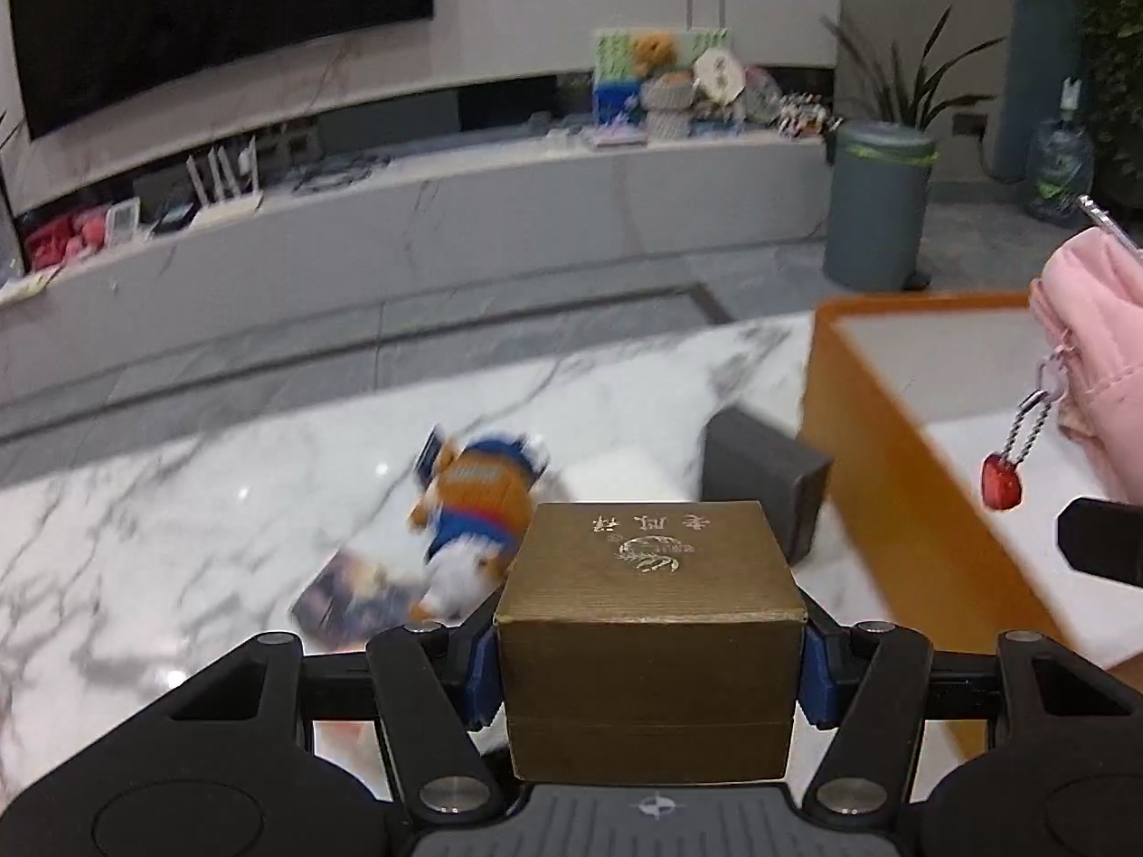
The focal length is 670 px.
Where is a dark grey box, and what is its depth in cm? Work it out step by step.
Location: (766, 466)
Edge pixels: (702, 443), (818, 516)
Size in pixels = √((818 - 702)² + (516 - 443)²) = 137 px
Real size ≈ 7.6 cm
Distance = focal length × real size / size in pixels = 670 × 7.6 / 137 = 37.2 cm
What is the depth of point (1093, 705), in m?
0.07
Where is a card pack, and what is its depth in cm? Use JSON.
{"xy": [356, 596], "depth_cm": 33.3}
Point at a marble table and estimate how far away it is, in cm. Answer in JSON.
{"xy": [157, 502], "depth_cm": 41.0}
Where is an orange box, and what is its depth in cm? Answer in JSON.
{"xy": [907, 456], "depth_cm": 30.8}
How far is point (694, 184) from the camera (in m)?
1.51
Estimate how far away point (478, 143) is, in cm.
152.6
